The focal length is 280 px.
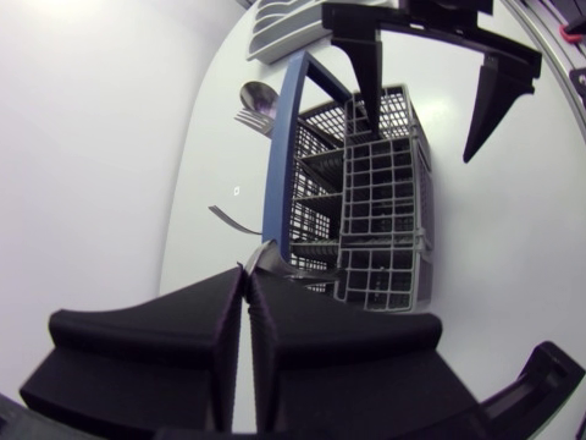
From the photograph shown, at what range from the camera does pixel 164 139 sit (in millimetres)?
720

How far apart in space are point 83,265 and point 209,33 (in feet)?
3.218

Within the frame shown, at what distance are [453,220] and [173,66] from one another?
0.906 m

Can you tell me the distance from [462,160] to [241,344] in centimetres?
43.6

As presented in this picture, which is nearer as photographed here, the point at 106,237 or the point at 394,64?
the point at 394,64

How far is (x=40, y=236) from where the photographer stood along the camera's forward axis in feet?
1.374

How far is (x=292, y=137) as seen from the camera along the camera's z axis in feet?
0.610

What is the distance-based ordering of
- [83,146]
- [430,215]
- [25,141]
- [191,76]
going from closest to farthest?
[430,215]
[25,141]
[83,146]
[191,76]

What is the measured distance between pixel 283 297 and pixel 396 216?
18.0 cm

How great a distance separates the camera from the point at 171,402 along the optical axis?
31mm

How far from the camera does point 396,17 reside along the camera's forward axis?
5.28 inches

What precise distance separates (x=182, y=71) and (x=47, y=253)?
0.718 m

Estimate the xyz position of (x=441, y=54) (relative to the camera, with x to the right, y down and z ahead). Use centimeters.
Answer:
(25.0, -25.0, 33.7)

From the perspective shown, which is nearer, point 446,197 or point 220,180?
point 446,197

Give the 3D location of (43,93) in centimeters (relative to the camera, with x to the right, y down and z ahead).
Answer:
(-60.1, -30.7, 41.6)

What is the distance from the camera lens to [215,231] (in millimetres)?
559

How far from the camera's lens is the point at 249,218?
505 millimetres

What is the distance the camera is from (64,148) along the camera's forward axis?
0.475 m

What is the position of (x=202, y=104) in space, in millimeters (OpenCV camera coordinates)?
(-272, -355, 763)

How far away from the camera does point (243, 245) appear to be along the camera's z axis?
499 mm

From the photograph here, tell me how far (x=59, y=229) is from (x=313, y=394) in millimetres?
673

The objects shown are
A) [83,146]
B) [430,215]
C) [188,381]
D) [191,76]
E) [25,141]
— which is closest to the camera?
[188,381]

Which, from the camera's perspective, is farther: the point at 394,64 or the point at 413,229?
the point at 394,64
